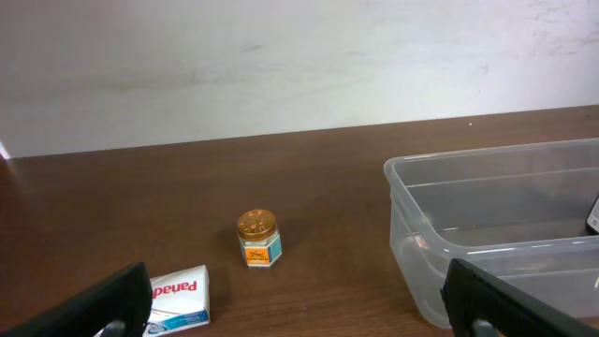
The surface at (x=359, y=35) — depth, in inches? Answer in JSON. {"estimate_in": 21.3}
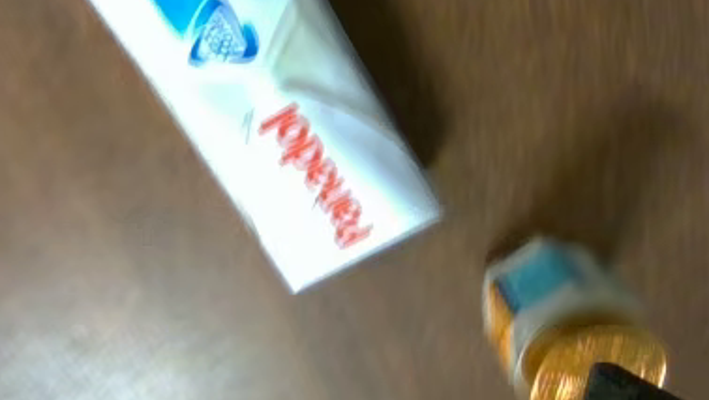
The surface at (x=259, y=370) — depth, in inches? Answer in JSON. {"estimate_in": 9.5}
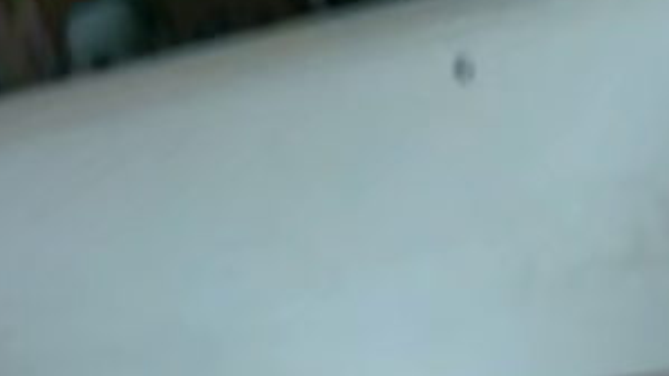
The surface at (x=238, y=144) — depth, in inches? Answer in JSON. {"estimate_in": 25.6}
